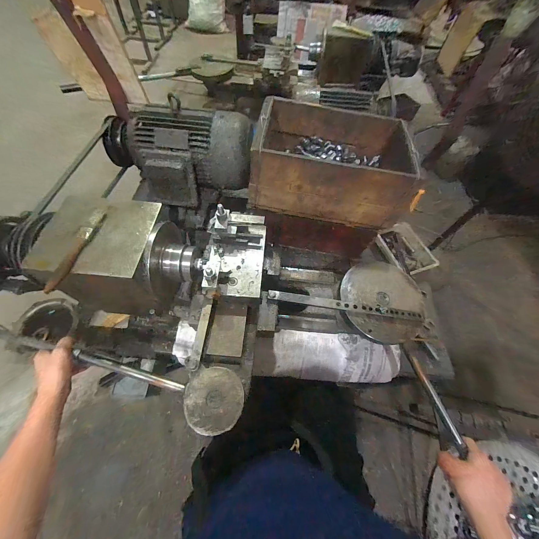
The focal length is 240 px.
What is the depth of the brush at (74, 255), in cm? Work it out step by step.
Edges: (102, 208), (45, 293)
Physical size parallel to the image plane: about 16.5 cm
Apparent size = sqrt((102 - 45)^2 + (293 - 208)^2) = 102 px
Depth = focal length * physical size / apparent size = 240 * 16.5 / 102 = 38.8 cm
